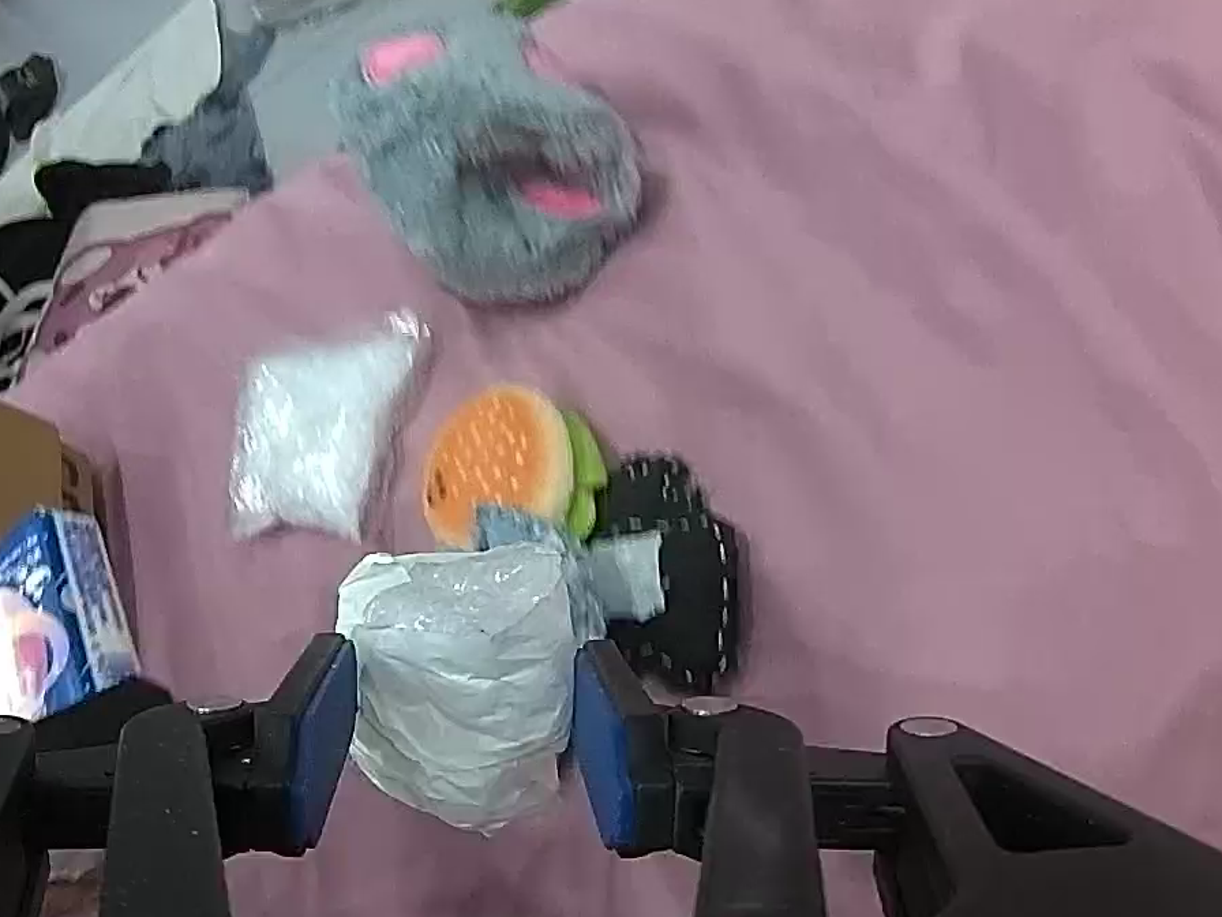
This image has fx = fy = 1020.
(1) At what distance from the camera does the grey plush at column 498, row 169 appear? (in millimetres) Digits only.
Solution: 295
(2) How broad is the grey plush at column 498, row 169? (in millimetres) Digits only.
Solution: 96
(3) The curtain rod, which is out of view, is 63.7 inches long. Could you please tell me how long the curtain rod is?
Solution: The curtain rod is 63.7 inches long.
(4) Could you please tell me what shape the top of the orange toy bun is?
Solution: The top of the orange toy bun is round.
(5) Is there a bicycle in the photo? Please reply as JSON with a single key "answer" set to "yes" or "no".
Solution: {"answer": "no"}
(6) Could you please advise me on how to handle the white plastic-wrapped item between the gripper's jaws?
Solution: Hold it with a gentle, steady grip so that the thin wrapping doesn't tear.
